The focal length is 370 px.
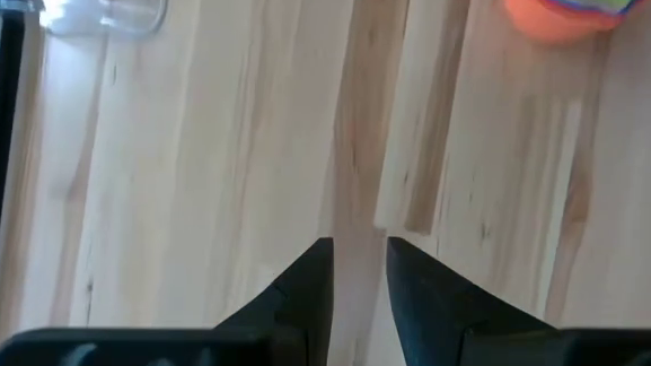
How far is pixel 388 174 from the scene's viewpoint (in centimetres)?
28.5

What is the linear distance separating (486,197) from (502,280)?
63mm

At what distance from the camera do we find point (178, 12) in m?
0.33

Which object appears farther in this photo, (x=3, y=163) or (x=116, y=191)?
(x=3, y=163)

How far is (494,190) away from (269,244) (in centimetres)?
18.2

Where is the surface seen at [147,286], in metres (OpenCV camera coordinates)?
(-0.161, 0.094, 0.329)

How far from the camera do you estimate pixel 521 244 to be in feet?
0.86

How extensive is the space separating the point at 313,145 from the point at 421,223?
106 millimetres

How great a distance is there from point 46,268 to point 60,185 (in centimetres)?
8.2

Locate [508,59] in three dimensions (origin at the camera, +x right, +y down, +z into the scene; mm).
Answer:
(135, -91, 268)

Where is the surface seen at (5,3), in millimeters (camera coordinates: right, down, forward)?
(-303, -169, 351)

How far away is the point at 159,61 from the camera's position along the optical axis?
0.33 metres

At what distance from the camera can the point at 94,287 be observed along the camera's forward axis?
342 millimetres

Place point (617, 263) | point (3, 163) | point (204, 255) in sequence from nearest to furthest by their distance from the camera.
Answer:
point (617, 263) < point (204, 255) < point (3, 163)

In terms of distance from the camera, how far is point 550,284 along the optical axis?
0.847 ft

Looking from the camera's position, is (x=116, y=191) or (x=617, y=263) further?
(x=116, y=191)

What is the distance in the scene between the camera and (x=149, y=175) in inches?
13.05

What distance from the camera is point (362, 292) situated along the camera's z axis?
0.943ft

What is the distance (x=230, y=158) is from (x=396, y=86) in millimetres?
150

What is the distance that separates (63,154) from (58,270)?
4.41 inches

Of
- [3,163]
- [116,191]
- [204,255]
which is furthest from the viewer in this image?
[3,163]

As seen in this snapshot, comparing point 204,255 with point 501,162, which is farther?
point 204,255

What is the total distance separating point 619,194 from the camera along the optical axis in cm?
25.0
